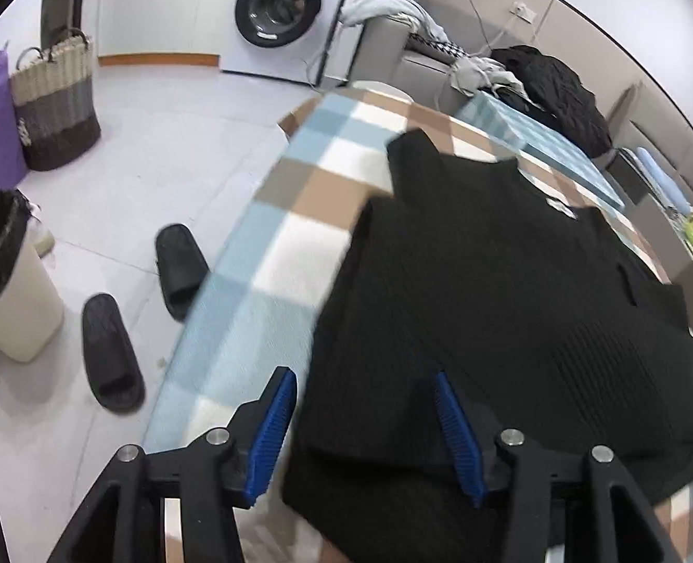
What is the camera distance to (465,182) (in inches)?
11.01

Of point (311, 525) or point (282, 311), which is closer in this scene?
point (311, 525)

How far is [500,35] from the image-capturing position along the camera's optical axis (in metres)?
1.617

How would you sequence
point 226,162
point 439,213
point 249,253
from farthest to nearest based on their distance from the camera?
point 226,162, point 439,213, point 249,253

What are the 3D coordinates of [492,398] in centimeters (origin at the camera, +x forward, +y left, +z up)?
(14.3, -7.4, -5.9)

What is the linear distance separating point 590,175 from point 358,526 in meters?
1.470

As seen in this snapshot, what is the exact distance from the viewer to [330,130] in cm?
30.9

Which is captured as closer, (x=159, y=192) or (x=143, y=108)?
(x=159, y=192)

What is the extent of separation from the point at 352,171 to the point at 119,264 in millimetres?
749

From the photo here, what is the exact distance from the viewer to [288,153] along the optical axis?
26.6 cm

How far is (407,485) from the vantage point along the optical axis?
0.114 metres

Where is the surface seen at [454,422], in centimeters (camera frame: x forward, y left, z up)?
(8.9, -3.3, -4.4)

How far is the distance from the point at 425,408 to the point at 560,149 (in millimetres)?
1421

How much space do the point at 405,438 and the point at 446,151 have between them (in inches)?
13.03

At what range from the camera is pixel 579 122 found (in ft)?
4.128

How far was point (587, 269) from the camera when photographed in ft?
0.852

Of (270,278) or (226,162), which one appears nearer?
(270,278)

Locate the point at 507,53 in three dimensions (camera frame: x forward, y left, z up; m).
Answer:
(1.373, -0.938, 1.381)

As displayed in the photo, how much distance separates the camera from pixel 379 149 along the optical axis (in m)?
0.307

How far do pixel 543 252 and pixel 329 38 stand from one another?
5.923ft

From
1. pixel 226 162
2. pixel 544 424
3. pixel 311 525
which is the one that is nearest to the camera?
pixel 311 525

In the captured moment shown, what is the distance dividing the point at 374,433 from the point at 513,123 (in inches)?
50.04

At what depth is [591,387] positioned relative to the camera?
153 millimetres
